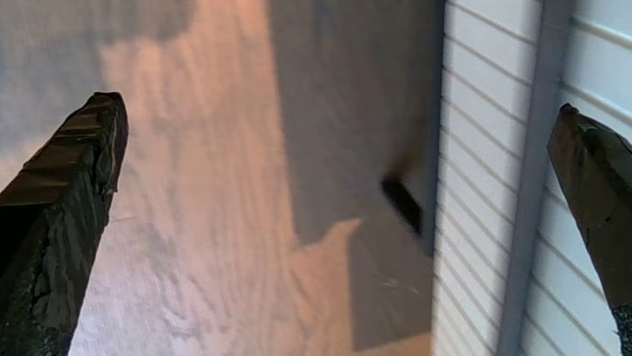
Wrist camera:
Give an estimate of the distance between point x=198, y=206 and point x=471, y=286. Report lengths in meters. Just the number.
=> 0.232
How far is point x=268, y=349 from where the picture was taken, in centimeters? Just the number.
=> 59.3
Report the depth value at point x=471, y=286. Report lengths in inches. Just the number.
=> 14.7
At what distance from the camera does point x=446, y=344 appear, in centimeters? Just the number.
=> 44.1
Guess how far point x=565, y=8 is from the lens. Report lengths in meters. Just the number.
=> 0.235
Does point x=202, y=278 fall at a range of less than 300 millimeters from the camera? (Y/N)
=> N
